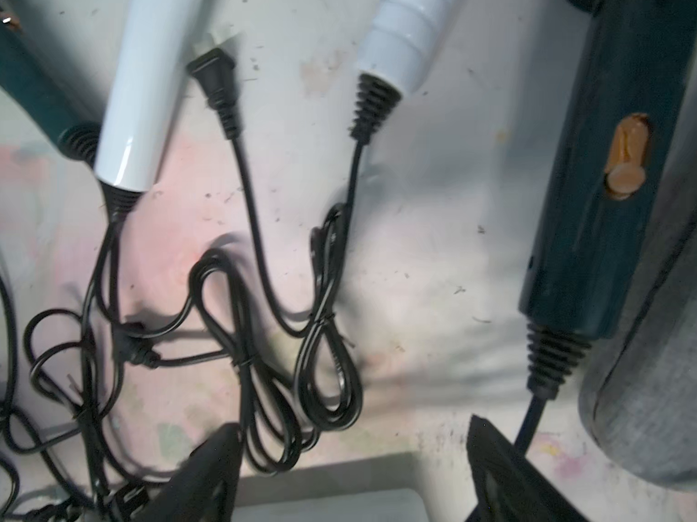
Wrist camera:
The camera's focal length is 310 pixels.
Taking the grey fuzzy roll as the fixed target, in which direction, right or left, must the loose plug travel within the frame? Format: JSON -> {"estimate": "right"}
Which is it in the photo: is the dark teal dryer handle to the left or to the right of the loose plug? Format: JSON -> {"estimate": "right"}
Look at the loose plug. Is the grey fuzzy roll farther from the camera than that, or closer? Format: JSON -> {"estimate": "closer"}
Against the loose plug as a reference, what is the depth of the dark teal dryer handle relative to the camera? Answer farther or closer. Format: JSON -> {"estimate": "closer"}
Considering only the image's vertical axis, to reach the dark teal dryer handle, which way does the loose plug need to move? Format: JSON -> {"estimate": "down"}
